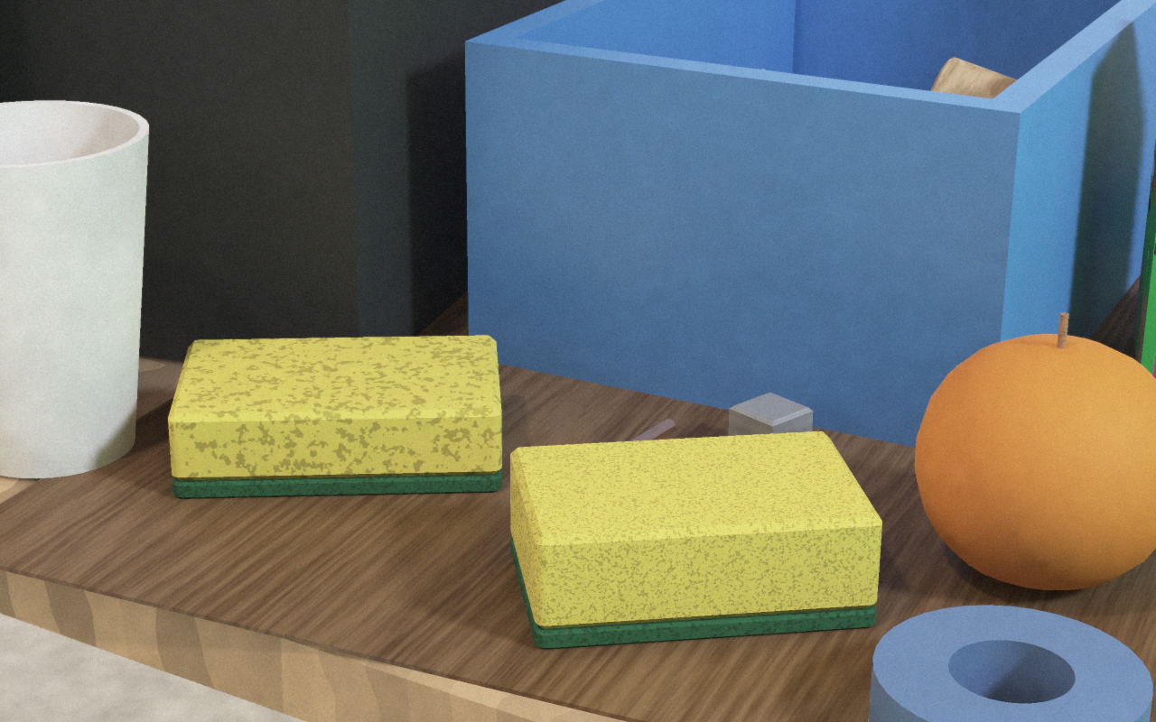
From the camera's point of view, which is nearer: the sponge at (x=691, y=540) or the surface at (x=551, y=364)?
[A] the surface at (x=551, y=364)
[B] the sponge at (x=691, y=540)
[B]
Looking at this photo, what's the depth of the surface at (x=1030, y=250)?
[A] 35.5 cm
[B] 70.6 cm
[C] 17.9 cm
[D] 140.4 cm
[B]
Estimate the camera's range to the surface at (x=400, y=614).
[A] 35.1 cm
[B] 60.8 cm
[B]
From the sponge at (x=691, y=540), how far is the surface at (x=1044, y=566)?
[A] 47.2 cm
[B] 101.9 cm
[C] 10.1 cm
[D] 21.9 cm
[C]
